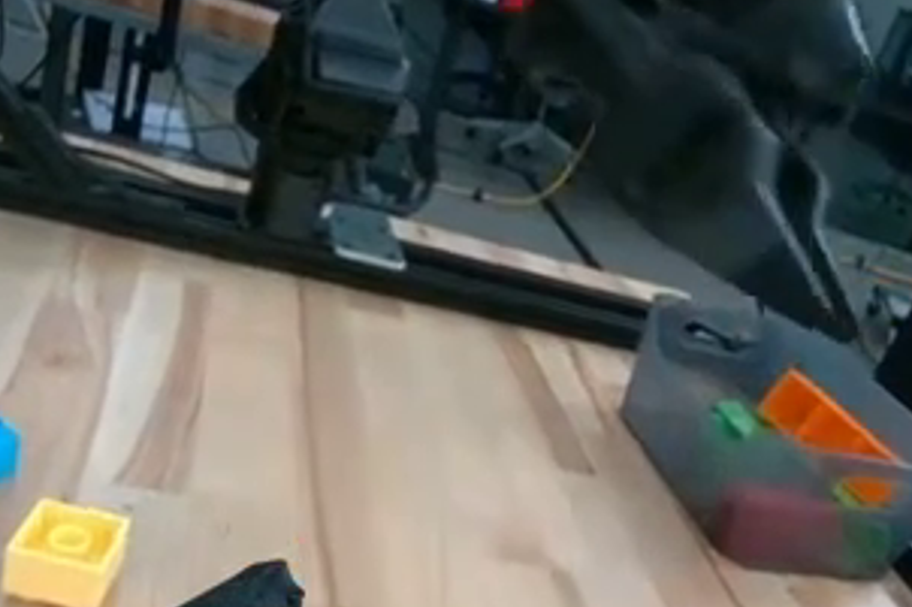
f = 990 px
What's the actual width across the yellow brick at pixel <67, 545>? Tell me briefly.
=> 35 mm or so.
